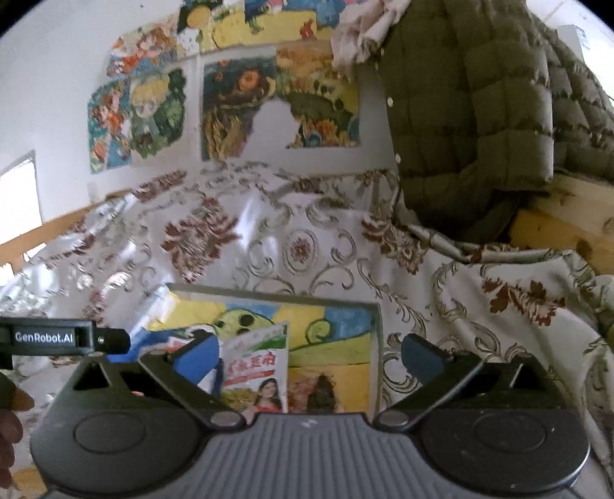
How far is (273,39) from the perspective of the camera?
75.8 cm

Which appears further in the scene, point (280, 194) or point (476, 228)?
point (280, 194)

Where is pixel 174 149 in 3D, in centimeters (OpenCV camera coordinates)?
(-47.1, -36.0, 89.7)

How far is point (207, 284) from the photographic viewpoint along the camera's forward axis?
447 mm

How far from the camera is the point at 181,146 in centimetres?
89.2

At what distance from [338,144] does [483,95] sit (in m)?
0.558

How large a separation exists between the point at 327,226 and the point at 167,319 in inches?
12.25

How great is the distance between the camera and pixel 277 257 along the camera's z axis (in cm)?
47.7

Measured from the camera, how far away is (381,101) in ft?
2.695

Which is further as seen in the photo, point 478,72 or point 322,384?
point 478,72

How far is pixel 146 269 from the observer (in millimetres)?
461

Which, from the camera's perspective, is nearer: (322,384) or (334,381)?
(322,384)

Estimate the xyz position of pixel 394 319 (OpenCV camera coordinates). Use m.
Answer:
(0.130, 0.103, 0.401)

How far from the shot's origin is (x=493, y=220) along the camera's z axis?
1.394 feet

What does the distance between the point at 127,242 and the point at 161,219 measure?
0.283 ft

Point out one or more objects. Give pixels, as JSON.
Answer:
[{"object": "clear wrapper", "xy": [321, 395]}]

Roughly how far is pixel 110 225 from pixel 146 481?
72.2 centimetres

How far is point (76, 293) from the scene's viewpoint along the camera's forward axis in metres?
0.427
